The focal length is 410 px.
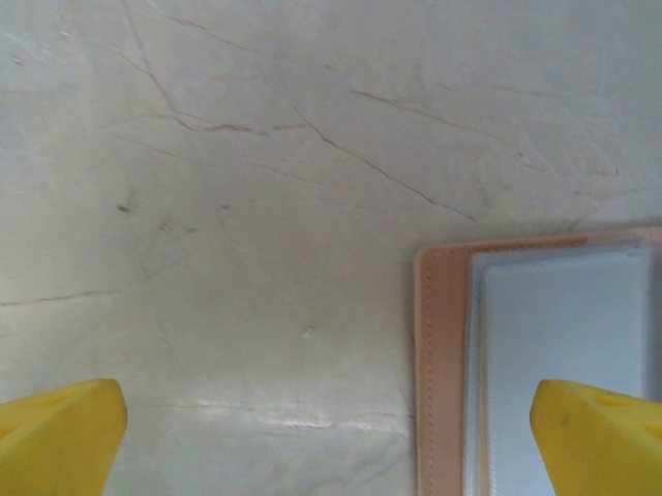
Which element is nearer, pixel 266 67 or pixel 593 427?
pixel 593 427

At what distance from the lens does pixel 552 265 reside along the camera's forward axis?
13.5cm

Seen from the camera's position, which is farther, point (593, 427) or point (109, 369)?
point (109, 369)

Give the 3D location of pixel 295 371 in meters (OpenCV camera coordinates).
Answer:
(-0.009, 0.037, 0.124)

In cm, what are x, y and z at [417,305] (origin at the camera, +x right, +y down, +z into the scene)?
(2.9, 1.8, 12.8)

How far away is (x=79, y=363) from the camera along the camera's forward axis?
112 mm

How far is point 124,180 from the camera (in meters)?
0.110

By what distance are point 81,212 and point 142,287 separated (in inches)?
1.01

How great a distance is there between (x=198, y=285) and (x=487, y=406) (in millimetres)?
103

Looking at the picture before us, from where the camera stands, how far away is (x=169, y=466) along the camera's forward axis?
120mm

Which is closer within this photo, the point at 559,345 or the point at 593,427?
the point at 593,427

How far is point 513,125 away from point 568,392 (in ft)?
0.274

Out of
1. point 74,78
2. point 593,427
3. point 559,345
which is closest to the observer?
point 593,427

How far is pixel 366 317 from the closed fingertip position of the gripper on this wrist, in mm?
38

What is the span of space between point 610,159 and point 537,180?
0.094ft

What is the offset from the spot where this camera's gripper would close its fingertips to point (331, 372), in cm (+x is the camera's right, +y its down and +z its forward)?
(0.1, 0.3, 3.3)

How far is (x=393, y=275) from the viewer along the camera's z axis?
4.96 inches

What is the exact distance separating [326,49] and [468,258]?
0.077m

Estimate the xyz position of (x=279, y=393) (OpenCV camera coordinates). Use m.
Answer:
(-0.014, 0.044, 0.123)

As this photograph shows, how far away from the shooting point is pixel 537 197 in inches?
5.20

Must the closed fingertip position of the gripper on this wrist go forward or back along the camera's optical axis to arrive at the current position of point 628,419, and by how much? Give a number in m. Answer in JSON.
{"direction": "back", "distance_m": 0.023}

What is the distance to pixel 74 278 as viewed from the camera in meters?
0.110

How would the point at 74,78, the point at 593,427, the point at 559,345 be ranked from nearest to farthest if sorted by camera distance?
1. the point at 593,427
2. the point at 74,78
3. the point at 559,345

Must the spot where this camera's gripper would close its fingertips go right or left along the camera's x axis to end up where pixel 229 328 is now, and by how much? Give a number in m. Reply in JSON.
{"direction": "left", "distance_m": 0.029}

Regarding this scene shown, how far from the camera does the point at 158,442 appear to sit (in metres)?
0.118

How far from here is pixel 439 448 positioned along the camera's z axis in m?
0.135
